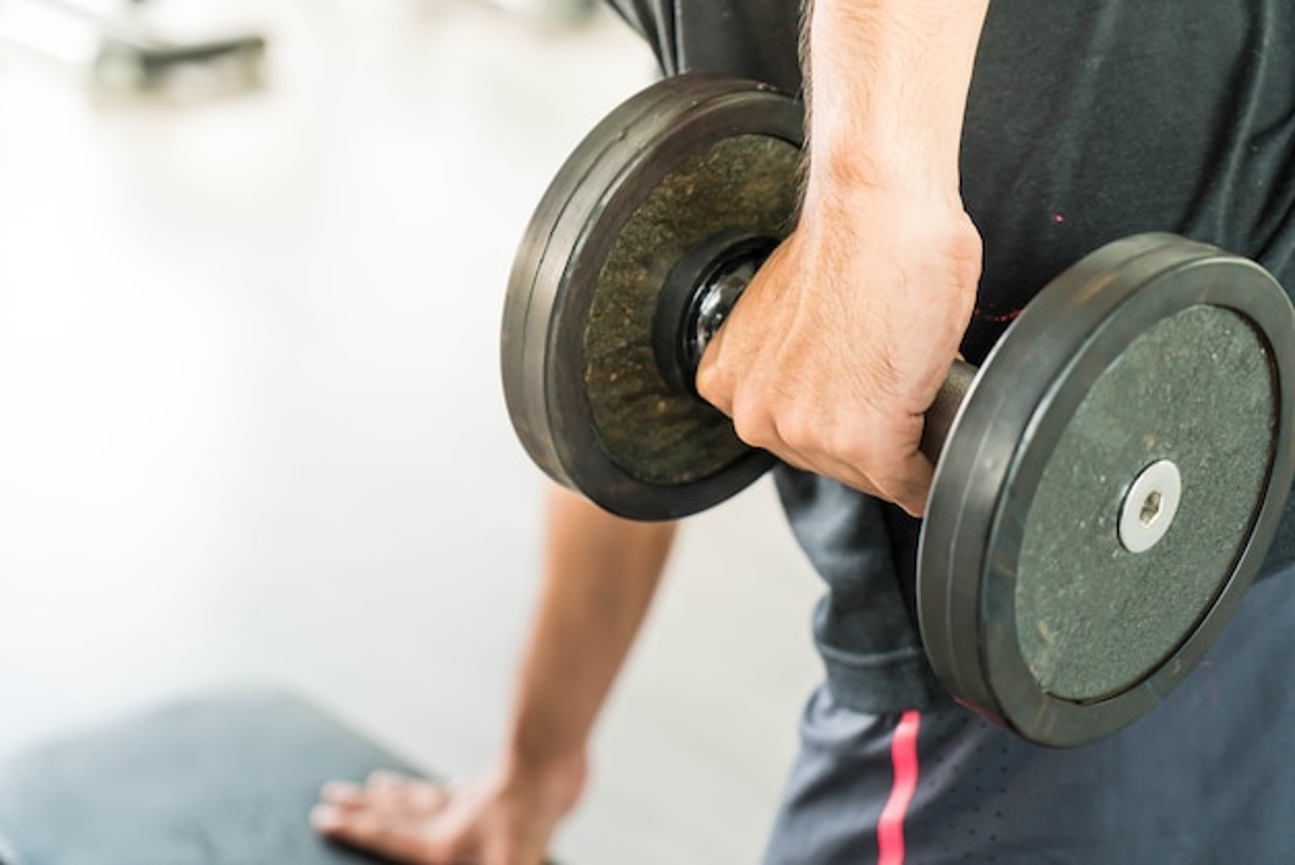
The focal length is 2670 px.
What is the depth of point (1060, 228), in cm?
108.7
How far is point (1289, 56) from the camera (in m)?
1.058
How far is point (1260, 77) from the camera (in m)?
1.053
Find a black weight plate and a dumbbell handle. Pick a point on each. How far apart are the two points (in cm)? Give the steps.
Black weight plate: at (621, 282), depth ≈ 108.6 cm
Dumbbell handle: at (718, 301), depth ≈ 109.2 cm
Offset in the image plane ≈ 4.0 cm
Depth offset = 109.2 - 108.6 = 0.6 cm
Total distance = √(offset in the image plane² + depth offset²) = √(4.0² + 0.6²) = 4.0 cm
